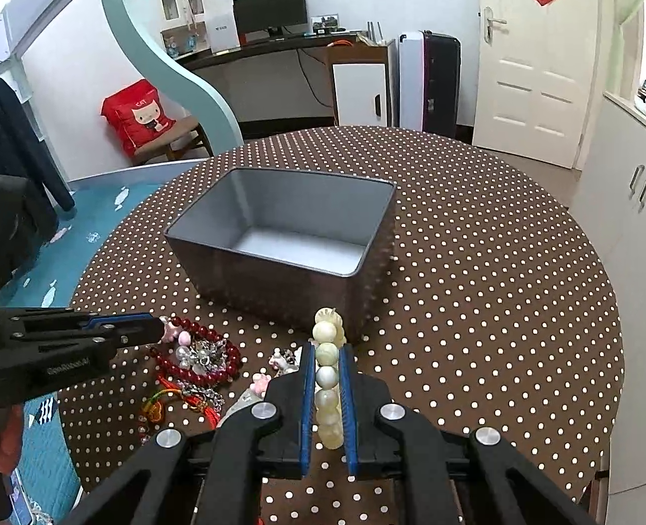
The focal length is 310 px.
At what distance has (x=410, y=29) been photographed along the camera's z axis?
149.6cm

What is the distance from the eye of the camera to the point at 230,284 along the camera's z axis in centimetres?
20.2

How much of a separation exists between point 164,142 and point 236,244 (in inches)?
61.37

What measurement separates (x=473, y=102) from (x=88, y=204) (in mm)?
2311

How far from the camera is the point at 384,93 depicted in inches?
54.06

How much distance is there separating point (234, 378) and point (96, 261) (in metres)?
0.26

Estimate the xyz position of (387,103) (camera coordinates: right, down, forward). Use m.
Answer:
(0.328, -0.826, 1.421)

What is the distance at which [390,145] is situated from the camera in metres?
0.40

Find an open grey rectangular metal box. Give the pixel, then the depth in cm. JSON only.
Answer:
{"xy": [286, 245], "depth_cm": 27.3}

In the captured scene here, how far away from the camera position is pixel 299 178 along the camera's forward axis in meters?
0.23

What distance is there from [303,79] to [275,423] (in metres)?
2.36

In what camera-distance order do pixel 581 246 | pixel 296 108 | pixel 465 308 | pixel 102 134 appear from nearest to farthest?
pixel 465 308, pixel 581 246, pixel 102 134, pixel 296 108

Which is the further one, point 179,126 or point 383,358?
point 179,126

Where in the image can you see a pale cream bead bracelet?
[328, 390]

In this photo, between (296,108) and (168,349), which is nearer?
(168,349)

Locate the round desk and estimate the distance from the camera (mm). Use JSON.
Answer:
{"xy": [500, 270], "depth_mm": 224}

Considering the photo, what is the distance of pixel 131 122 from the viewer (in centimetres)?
138.7

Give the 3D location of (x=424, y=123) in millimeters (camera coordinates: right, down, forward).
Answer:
(570, -796, 1560)

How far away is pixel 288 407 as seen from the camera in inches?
2.95

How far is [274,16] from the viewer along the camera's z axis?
1.55m
